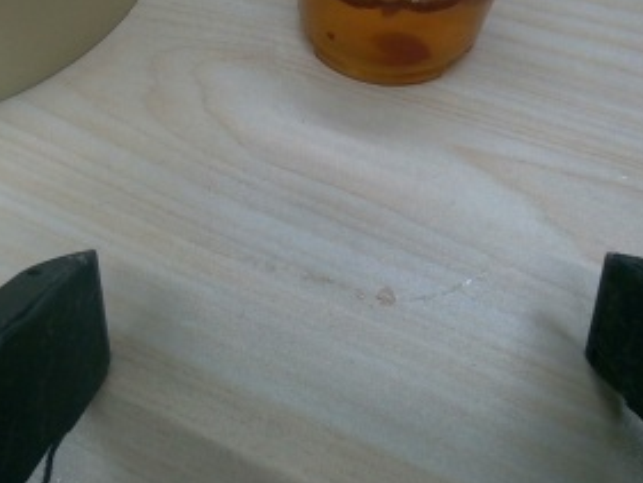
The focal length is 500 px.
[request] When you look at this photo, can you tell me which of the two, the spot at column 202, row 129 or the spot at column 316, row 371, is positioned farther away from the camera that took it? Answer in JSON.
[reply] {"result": "spot at column 202, row 129"}
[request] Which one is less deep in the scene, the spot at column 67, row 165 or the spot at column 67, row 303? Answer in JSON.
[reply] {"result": "spot at column 67, row 303"}
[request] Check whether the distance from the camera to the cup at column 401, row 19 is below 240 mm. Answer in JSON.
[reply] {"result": true}
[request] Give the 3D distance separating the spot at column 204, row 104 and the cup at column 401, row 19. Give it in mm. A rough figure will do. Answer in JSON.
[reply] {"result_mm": 51}
